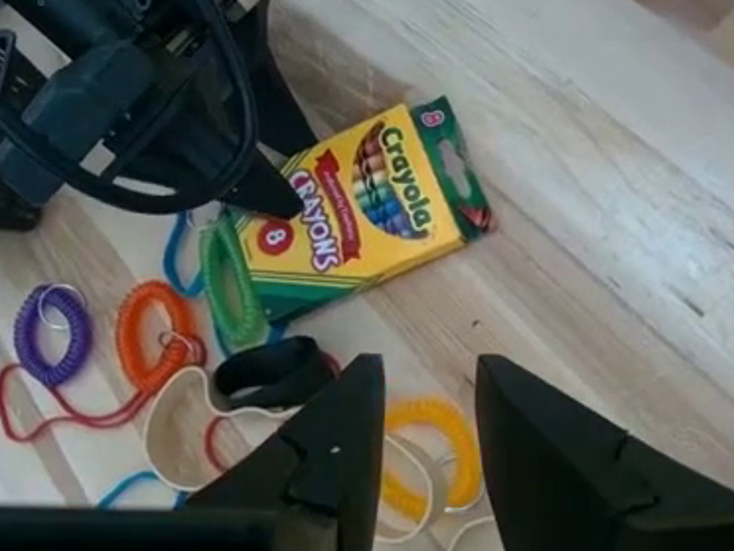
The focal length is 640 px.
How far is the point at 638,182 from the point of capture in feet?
0.850

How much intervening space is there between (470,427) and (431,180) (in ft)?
0.349

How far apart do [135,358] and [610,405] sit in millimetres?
228

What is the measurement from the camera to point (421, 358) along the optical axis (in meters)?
0.279

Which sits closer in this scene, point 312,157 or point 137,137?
point 137,137

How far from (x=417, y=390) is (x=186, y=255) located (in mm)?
141

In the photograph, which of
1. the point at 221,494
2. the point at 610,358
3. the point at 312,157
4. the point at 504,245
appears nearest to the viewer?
the point at 221,494

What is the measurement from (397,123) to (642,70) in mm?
106

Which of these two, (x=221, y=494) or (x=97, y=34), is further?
(x=97, y=34)

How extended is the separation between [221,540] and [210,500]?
27mm

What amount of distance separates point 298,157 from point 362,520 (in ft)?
0.799

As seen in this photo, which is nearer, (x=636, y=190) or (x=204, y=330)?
(x=636, y=190)

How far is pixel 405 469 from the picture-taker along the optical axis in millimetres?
271

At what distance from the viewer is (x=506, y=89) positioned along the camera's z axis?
287 millimetres

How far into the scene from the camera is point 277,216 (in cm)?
28.3

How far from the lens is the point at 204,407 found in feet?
1.020

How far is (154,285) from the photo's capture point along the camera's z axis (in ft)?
1.090

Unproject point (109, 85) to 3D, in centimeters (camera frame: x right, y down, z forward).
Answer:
(-7.8, -5.8, 19.4)

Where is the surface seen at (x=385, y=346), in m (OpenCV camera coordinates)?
(0.008, 0.032, 0.286)

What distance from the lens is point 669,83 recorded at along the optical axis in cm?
26.1

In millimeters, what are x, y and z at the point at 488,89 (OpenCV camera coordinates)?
(55, -84, 290)

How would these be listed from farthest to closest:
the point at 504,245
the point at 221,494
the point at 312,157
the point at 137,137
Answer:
1. the point at 312,157
2. the point at 504,245
3. the point at 137,137
4. the point at 221,494

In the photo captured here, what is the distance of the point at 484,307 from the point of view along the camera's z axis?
0.895ft
